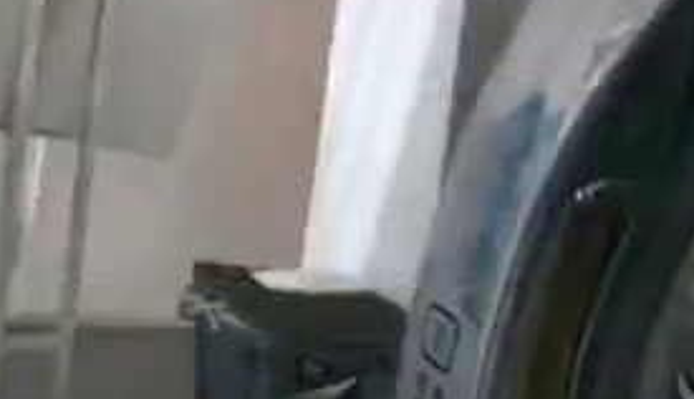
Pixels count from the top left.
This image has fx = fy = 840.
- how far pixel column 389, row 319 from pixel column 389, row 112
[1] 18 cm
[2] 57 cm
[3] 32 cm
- [2]
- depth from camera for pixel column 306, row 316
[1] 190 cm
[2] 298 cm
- [1]
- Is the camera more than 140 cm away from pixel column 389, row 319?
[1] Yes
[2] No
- [1]
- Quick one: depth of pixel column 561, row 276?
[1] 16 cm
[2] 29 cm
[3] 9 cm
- [2]
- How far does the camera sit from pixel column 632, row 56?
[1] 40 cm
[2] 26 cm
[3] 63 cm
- [2]
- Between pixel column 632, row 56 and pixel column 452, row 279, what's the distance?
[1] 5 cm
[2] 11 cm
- [2]
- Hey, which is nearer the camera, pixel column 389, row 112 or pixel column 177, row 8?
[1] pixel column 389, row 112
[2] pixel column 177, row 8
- [2]
